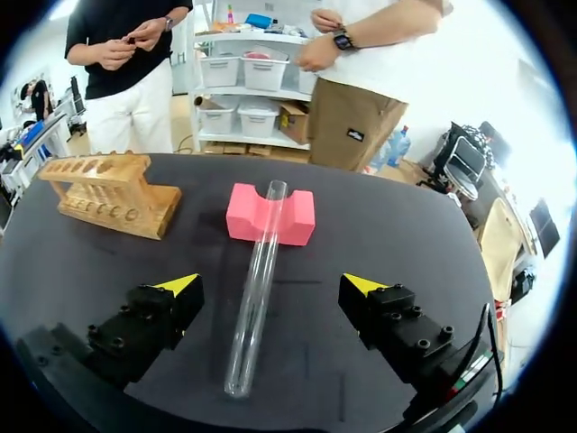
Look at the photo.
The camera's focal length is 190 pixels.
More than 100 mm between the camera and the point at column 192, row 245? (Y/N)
Y
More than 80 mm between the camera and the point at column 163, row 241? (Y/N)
Y
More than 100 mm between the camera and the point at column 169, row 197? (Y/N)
Y
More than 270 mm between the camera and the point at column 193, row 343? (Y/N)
N
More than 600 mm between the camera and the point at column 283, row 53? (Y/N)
Y
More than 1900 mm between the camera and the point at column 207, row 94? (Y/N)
N
